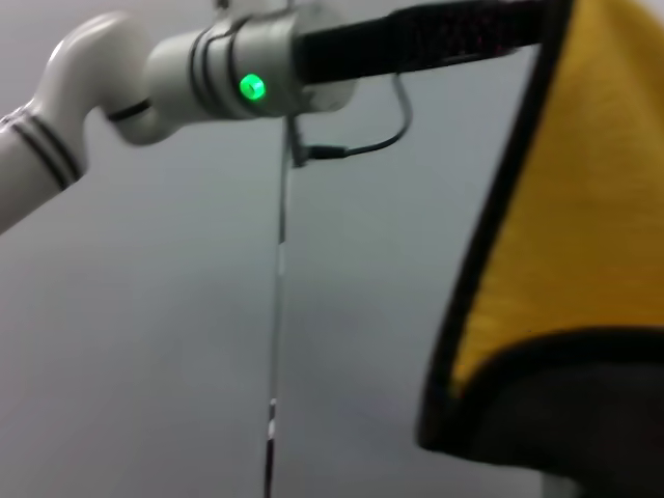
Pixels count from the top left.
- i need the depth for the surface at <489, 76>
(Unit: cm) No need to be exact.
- It's roughly 78 centimetres from the lens.
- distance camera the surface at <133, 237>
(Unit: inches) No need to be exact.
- 27 inches or so.
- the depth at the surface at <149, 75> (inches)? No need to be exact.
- The camera is 17 inches from the surface at <149, 75>.
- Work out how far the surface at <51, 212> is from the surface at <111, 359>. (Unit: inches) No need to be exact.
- About 7 inches.
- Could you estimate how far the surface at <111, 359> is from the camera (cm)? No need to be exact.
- I'd say 65 centimetres.
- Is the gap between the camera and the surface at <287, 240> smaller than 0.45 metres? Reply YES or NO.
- NO
